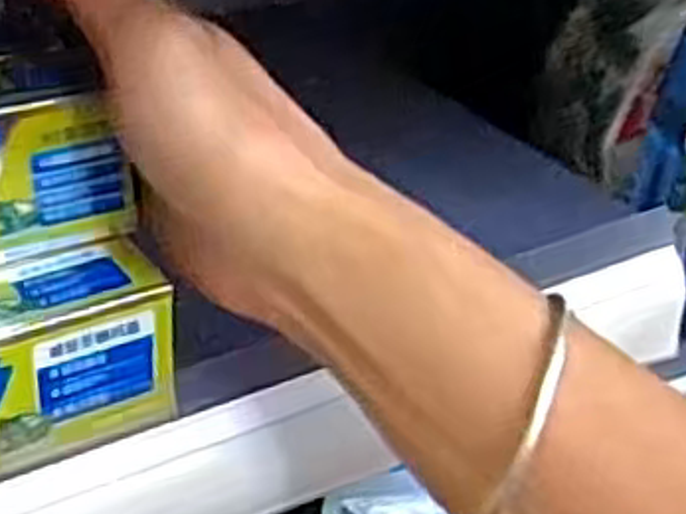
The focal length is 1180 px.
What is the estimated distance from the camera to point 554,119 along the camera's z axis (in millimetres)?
532

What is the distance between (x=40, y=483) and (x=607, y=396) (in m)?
0.152

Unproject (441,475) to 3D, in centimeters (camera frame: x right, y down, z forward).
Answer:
(2.4, 5.3, 29.7)

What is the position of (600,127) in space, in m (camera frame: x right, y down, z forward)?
(0.106, -0.054, 0.501)

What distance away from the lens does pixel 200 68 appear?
0.933 feet

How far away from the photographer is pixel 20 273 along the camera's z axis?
319 millimetres

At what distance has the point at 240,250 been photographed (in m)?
0.297

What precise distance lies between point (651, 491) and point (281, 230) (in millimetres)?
103

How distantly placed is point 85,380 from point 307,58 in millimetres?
362

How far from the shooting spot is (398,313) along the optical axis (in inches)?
11.25

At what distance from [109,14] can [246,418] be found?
12.9 cm

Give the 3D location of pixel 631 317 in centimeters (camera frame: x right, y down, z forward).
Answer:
(10.6, 2.2, 45.2)

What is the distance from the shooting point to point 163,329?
1.061ft

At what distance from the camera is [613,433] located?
27.9 centimetres

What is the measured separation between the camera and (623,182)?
491mm

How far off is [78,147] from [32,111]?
17 mm

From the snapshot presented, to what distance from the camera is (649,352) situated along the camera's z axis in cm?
45.3

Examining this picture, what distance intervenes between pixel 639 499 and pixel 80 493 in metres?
0.151
